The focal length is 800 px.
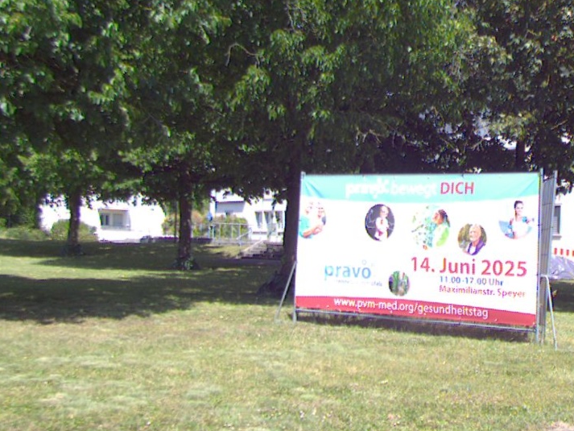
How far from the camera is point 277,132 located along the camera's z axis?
1611 cm

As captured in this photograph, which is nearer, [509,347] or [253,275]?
[509,347]

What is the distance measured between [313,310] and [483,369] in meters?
3.95

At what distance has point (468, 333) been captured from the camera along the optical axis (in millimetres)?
9634

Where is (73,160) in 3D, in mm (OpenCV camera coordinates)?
(-7366, -1796, 29777)

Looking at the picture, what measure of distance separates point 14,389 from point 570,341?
602 centimetres

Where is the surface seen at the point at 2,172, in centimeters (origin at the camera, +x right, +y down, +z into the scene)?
(-1147, -163, 3513)

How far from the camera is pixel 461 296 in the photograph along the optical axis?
9486 millimetres

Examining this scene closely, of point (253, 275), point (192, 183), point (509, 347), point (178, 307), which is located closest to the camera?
point (509, 347)

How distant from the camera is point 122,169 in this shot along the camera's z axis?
31971mm

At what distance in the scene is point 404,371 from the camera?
23.0 ft

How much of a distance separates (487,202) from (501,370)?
108 inches

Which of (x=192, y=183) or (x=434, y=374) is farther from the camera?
(x=192, y=183)

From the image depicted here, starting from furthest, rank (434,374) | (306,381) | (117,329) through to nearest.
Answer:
(117,329) → (434,374) → (306,381)

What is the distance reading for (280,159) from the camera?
50.4ft

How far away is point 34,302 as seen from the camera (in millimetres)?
13420

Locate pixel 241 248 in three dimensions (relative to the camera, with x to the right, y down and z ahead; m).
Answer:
(-2.14, 1.61, 40.74)

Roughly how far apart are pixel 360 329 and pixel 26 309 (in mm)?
5388

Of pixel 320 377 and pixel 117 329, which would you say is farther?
pixel 117 329

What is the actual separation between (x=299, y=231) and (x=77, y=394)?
215 inches

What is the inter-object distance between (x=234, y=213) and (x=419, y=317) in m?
55.3

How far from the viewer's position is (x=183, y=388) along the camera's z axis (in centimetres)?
617

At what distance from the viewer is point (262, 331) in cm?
989
